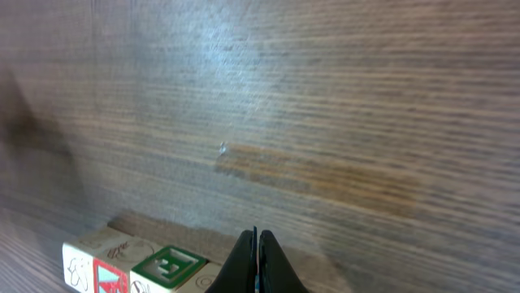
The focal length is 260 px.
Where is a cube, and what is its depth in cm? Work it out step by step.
Location: (159, 275)
Edge pixels: (132, 269), (200, 269)
Span in pixels = 200 - 132 = 68 px
Physical span: about 3.5 cm
Distance from the camera = focal length * physical span / span in pixels = 260 * 3.5 / 68 = 13.4 cm
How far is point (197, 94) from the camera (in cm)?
14.1
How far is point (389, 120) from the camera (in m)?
0.103
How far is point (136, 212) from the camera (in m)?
0.171
